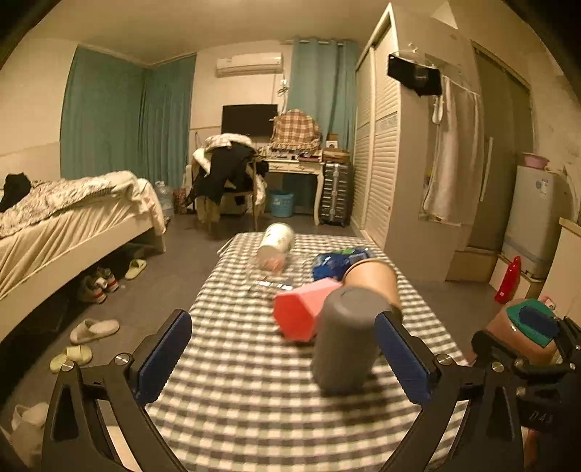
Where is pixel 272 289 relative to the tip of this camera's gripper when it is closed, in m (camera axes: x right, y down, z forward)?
(-0.017, 0.033, 0.241)

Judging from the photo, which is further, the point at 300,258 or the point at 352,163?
the point at 352,163

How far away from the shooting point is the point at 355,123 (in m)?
2.374

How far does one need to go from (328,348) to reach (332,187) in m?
2.342

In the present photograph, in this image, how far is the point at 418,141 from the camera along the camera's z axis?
42.28 inches

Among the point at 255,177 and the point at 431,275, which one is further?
the point at 255,177

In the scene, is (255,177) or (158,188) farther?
(158,188)

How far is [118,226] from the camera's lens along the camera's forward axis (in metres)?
1.082

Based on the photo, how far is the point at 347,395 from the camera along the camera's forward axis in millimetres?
193

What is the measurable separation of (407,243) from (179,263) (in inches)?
63.31

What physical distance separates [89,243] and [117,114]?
260.9 cm

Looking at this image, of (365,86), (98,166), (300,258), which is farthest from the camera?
(98,166)

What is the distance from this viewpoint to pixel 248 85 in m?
2.374

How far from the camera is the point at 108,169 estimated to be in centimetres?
226.4

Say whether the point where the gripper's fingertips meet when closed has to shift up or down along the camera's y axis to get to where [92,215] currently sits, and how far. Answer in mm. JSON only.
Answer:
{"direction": "up", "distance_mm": 215}

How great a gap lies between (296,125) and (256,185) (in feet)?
3.600

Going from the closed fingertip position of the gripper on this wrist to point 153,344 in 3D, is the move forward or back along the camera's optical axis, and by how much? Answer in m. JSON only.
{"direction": "back", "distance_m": 0.055}

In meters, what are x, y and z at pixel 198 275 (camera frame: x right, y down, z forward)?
(-0.551, 0.173, 1.391)

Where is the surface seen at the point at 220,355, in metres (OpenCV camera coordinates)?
(-0.074, 0.128, 0.239)

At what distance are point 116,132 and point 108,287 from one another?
2582mm

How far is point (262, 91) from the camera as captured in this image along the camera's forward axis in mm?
2395

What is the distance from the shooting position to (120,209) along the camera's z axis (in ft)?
3.630

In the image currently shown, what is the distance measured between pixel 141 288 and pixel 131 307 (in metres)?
0.205

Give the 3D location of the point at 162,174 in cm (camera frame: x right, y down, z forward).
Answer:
(-188.4, -116.4, 302.0)

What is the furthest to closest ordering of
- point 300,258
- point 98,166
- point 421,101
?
1. point 98,166
2. point 421,101
3. point 300,258

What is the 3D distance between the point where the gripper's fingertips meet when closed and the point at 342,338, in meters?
0.079

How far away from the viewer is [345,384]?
0.191m
